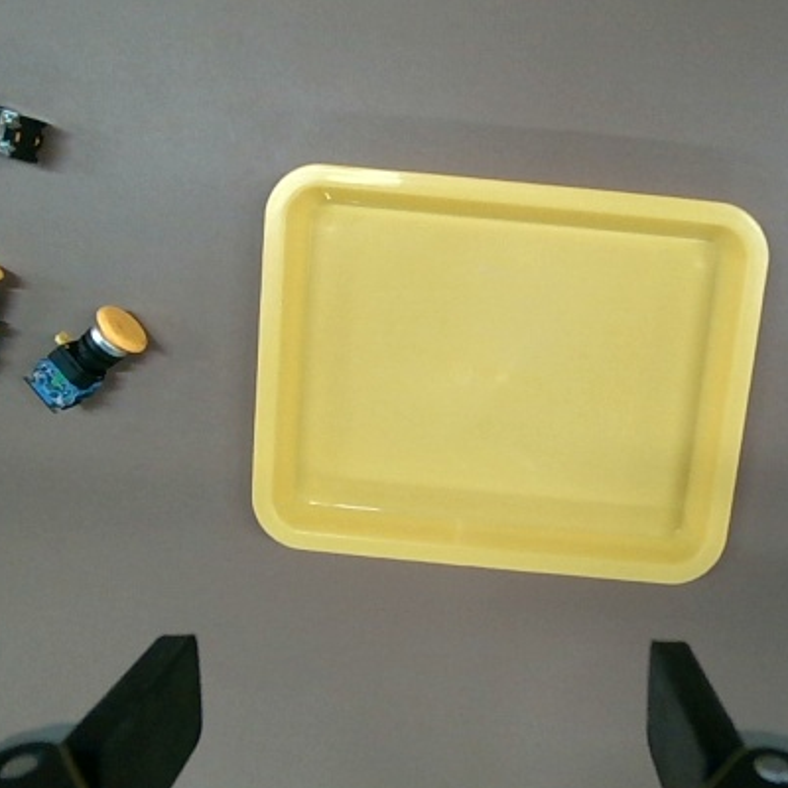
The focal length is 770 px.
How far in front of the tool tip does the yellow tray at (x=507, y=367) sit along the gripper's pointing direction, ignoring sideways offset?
Looks like 38.4 cm.

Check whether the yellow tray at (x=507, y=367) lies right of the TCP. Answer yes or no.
Yes.

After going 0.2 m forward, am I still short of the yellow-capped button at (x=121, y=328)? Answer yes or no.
Yes.

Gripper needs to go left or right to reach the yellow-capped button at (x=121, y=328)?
Confirmed: left.

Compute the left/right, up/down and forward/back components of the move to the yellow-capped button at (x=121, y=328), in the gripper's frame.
You'd move 23.5 cm to the left, 5.3 cm up and 36.9 cm forward.

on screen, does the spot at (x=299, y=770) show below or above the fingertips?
In the picture, the spot at (x=299, y=770) is below the fingertips.

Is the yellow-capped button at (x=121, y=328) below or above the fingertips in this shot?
In the shot, the yellow-capped button at (x=121, y=328) is above the fingertips.

